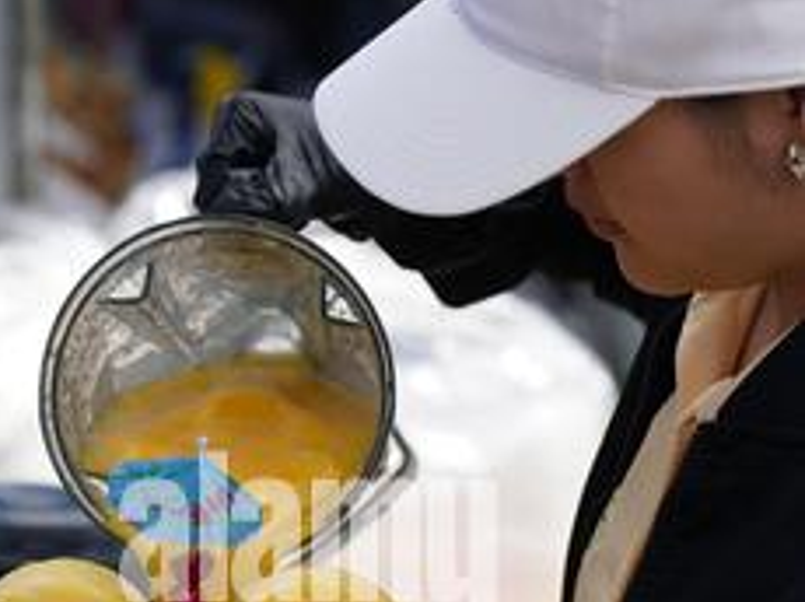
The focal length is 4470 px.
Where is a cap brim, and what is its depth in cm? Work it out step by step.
Position in the image: (456, 117)
Edges: (316, 106), (652, 106)
Size in pixels = 652 - 316 = 336 px
Actual size ≈ 13.0 cm
Distance = focal length × actual size / size in pixels = 4470 × 13.0 / 336 = 172.9 cm
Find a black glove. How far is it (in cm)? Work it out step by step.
Position in the image: (432, 246)
Edges: (208, 148), (649, 299)
Size in pixels = √((649 - 208)² + (299 - 148)²) = 466 px
Actual size ≈ 21.5 cm
Distance = focal length × actual size / size in pixels = 4470 × 21.5 / 466 = 206.2 cm
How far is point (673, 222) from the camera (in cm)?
170.7
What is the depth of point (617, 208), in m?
1.719
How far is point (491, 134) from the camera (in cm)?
171.2
